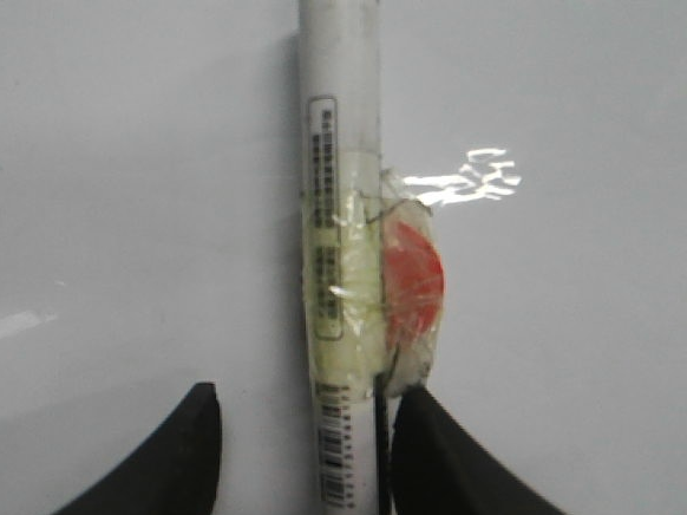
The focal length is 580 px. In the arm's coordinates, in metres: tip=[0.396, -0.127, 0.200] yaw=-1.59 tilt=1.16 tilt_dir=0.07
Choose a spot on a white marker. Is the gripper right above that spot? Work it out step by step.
White marker: pixel (339, 28)
Going straight down, the gripper lands at: (307, 425)
Offset right in the image: about 0.015 m
Offset up in the image: about 0.041 m
Image right, in the arm's axes = (cos(yaw), sin(yaw)) = (cos(-1.59), sin(-1.59)) = (-0.019, -1.000)
Image up, in the arm's axes = (-sin(yaw), cos(yaw)) = (1.000, -0.019)
Move = offset right * image right + offset up * image up = 0.015 * (-0.019, -1.000) + 0.041 * (1.000, -0.019) = (0.041, -0.016) m
Goal = tip + move = (0.396, -0.127) + (0.041, -0.016) = (0.437, -0.143) m
Length of the move = sqrt(0.041^2 + (-0.016)^2) = 0.044 m
Lined up (within 0.02 m)? 0.044 >= 0.02, so no
